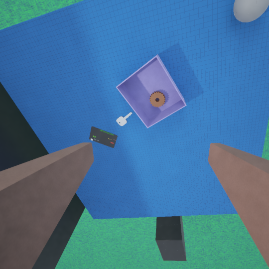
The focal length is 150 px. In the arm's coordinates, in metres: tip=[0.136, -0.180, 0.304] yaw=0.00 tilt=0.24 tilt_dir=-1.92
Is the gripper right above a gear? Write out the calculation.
Gear: at (156, 96)
Spot straight below the gripper: (160, 82)
Offset right in the image ≈ -0.009 m
Offset up in the image ≈ -0.032 m
Image right, in the arm's axes = (cos(yaw), sin(yaw)) = (cos(0.00), sin(0.00)) = (1.000, 0.000)
Image up, in the arm's axes = (-sin(yaw), cos(yaw)) = (0.000, 1.000)
Move = offset right * image right + offset up * image up = -0.009 * (1.000, 0.000) + (-0.032) * (0.000, 1.000) = (-0.009, -0.032) m
Goal = tip + move = (0.136, -0.180) + (-0.009, -0.032) = (0.127, -0.212) m
Length of the move = sqrt((-0.009)^2 + (-0.032)^2) = 0.033 m
Lined up (within 0.02 m)? 0.033 >= 0.02, so no
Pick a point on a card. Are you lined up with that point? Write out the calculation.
Card: at (102, 137)
Spot straight below the gripper: (160, 82)
Offset right in the image ≈ -0.180 m
Offset up in the image ≈ -0.173 m
Image right, in the arm's axes = (cos(yaw), sin(yaw)) = (cos(0.00), sin(0.00)) = (1.000, 0.000)
Image up, in the arm's axes = (-sin(yaw), cos(yaw)) = (0.000, 1.000)
Move = offset right * image right + offset up * image up = -0.180 * (1.000, 0.000) + (-0.173) * (0.000, 1.000) = (-0.180, -0.173) m
Goal = tip + move = (0.136, -0.180) + (-0.180, -0.173) = (-0.044, -0.353) m
Length of the move = sqrt((-0.180)^2 + (-0.173)^2) = 0.250 m
Lined up (within 0.02 m)? 0.250 >= 0.02, so no
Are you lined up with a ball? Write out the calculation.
Ball: at (249, 9)
Spot straight below the gripper: (160, 82)
Offset right in the image ≈ 0.150 m
Offset up in the image ≈ 0.132 m
Image right, in the arm's axes = (cos(yaw), sin(yaw)) = (cos(0.00), sin(0.00)) = (1.000, 0.000)
Image up, in the arm's axes = (-sin(yaw), cos(yaw)) = (0.000, 1.000)
Move = offset right * image right + offset up * image up = 0.150 * (1.000, 0.000) + 0.132 * (0.000, 1.000) = (0.150, 0.132) m
Goal = tip + move = (0.136, -0.180) + (0.150, 0.132) = (0.286, -0.048) m
Length of the move = sqrt(0.150^2 + 0.132^2) = 0.200 m
Lined up (within 0.02 m)? 0.200 >= 0.02, so no
